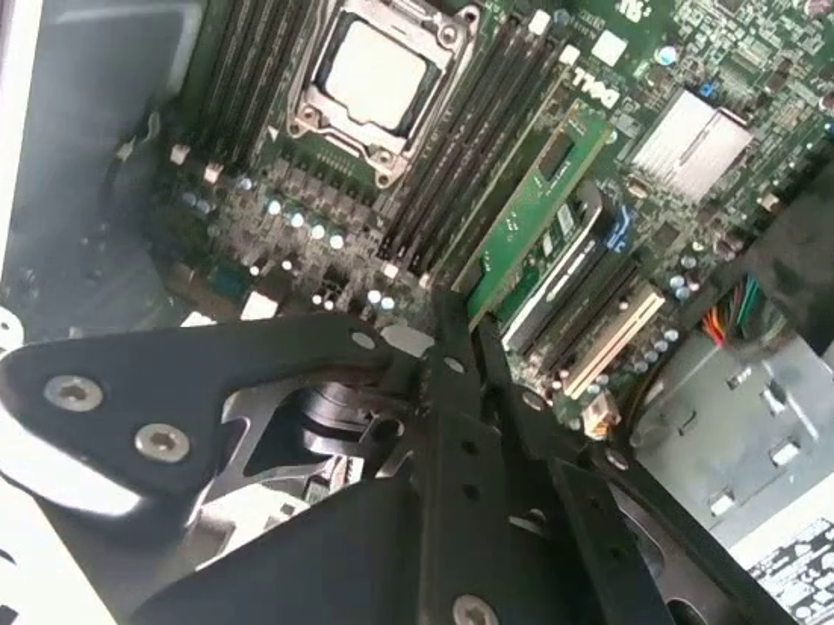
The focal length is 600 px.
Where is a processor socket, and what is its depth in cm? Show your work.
Location: (391, 59)
Edge pixels: (316, 43), (446, 105)
Apparent span = √((446 - 316)² + (105 - 43)²) = 144 px
Physical span ≈ 7.3 cm
Depth = focal length × physical span / apparent span = 600 × 7.3 / 144 = 30.4 cm
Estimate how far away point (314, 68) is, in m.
0.309
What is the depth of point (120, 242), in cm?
32.9
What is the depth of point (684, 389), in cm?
35.2
